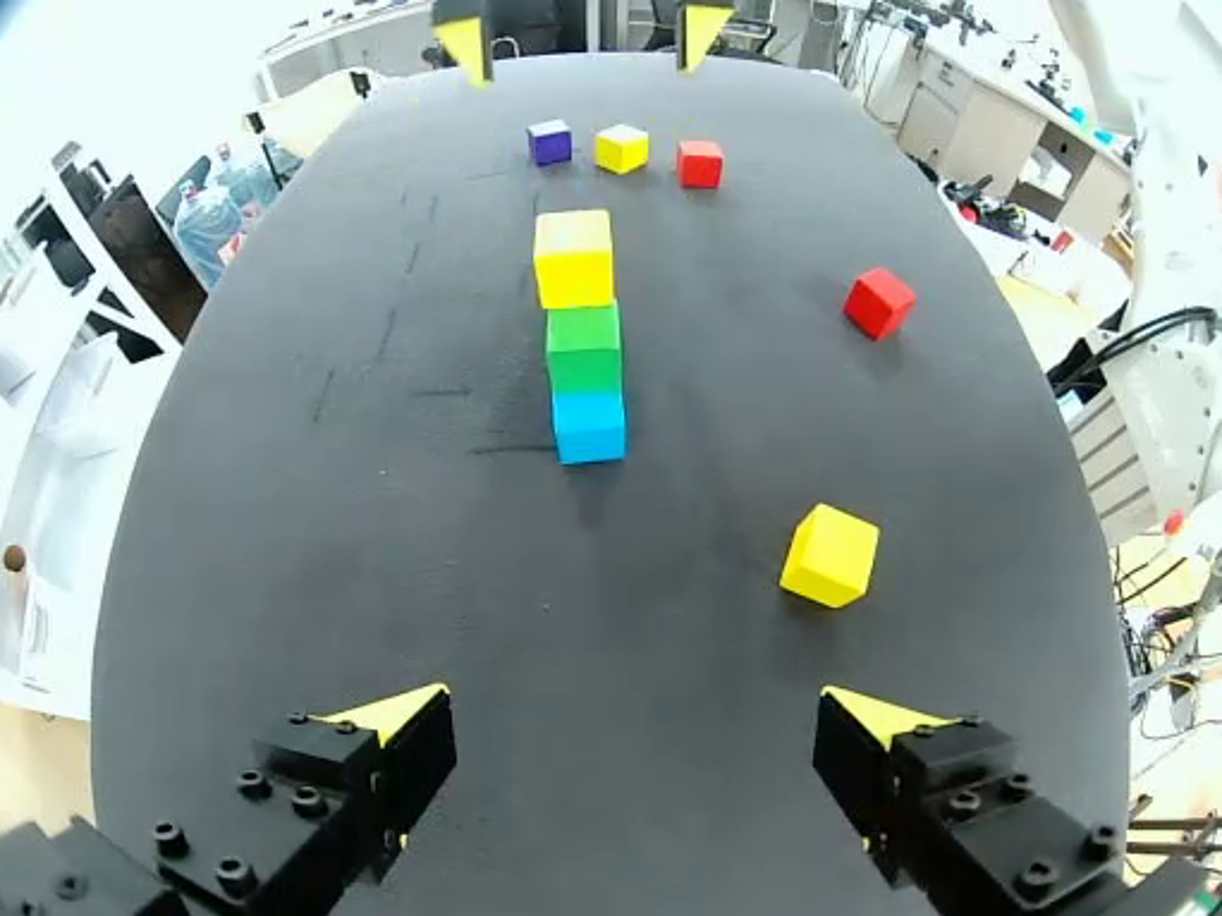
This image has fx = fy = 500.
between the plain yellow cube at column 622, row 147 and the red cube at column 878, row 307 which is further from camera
plain yellow cube
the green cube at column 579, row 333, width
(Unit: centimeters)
3
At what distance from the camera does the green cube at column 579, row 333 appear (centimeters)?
19
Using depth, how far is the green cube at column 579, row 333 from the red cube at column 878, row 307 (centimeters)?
19
